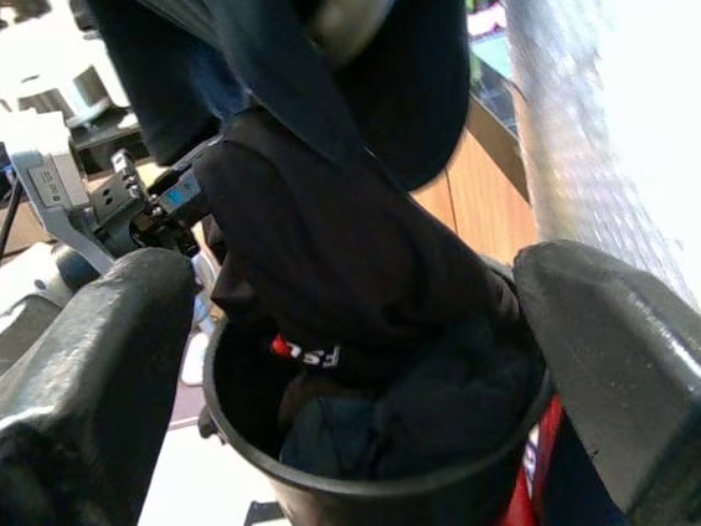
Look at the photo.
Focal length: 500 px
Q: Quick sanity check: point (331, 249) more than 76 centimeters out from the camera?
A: Nope.
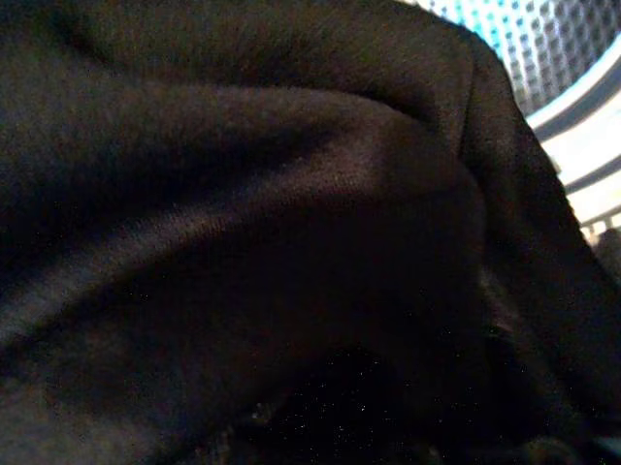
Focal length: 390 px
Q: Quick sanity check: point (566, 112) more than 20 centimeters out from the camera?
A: Yep.
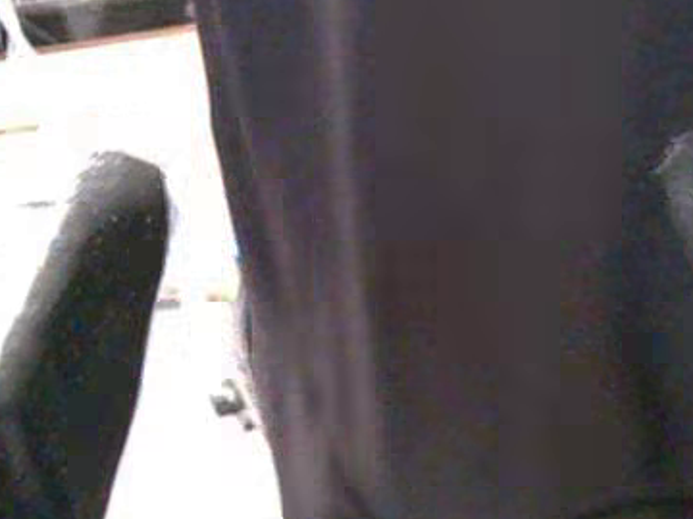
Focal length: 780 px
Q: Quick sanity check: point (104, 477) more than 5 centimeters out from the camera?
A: Yep.
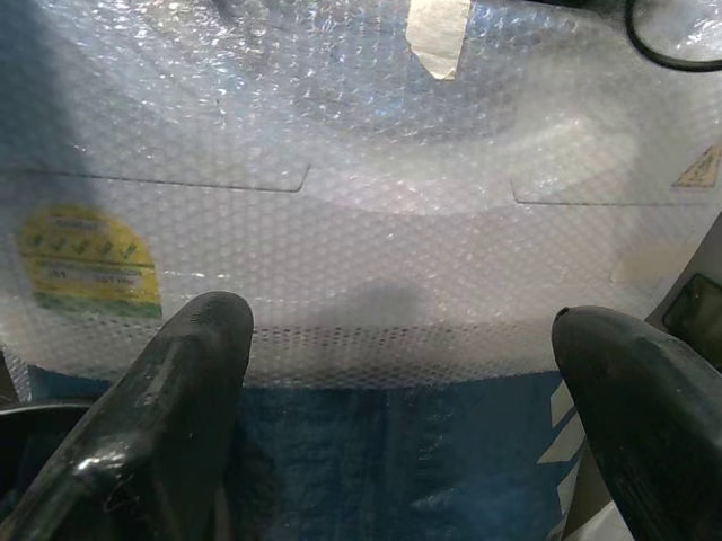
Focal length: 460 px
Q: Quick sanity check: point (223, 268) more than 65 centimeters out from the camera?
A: Nope.
